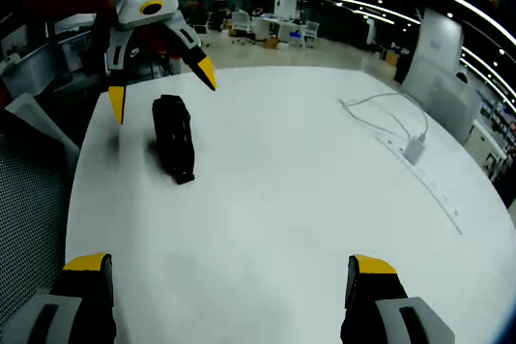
- I'm curious how long the tape measure is.
- ~11.4 cm.
